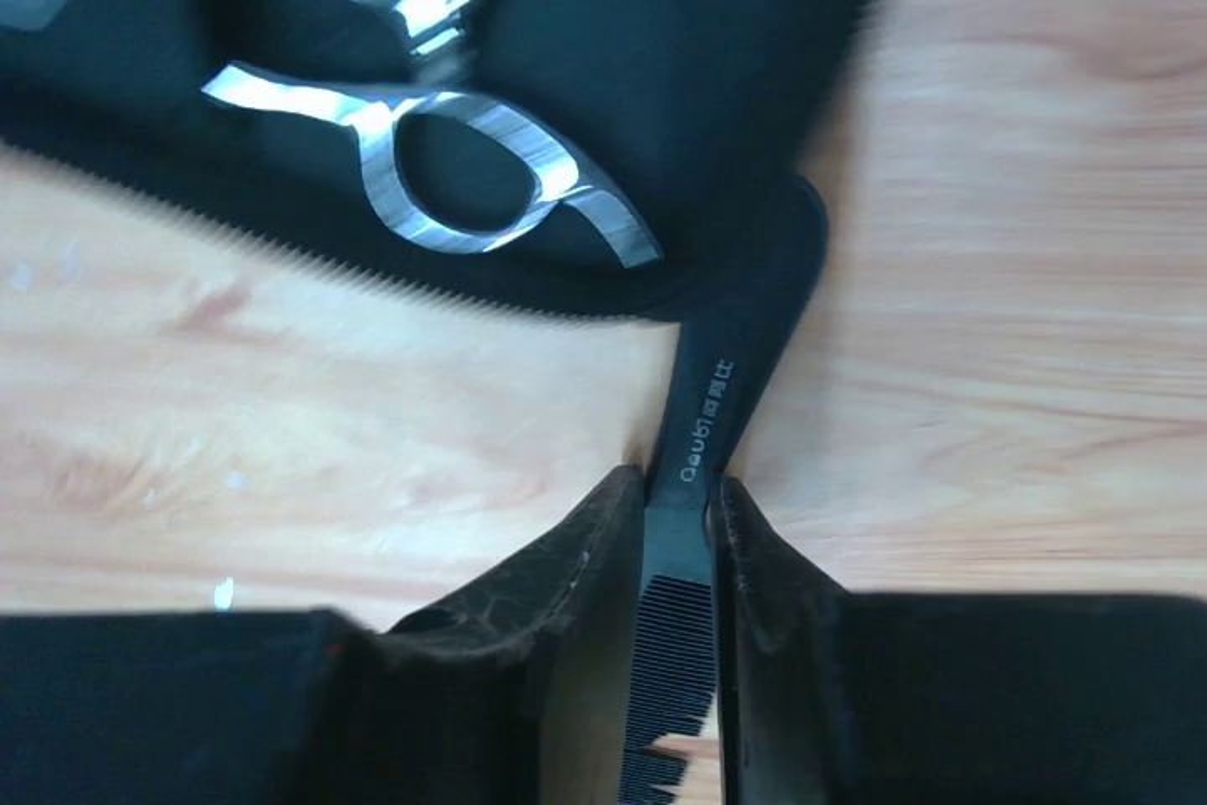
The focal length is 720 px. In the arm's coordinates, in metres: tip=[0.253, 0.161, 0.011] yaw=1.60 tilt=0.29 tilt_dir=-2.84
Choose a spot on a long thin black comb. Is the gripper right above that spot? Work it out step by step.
Long thin black comb: pixel (733, 342)
Where the gripper would land: (674, 485)
Gap right in the image ~ 0.012 m
Gap up in the image ~ 0.035 m
Image right, in the arm's axes = (cos(yaw), sin(yaw)) = (cos(1.60), sin(1.60)) = (-0.029, 1.000)
Image up, in the arm's axes = (-sin(yaw), cos(yaw)) = (-1.000, -0.029)
Move = gap right * image right + gap up * image up = 0.012 * (-0.029, 1.000) + 0.035 * (-1.000, -0.029) = (-0.035, 0.011) m
Goal = tip + move = (0.253, 0.161) + (-0.035, 0.011) = (0.218, 0.172) m
Distance to move = sqrt((-0.035)**2 + 0.011**2) = 0.037 m
Lined up (within 0.02 m)? 0.037 >= 0.02, so no
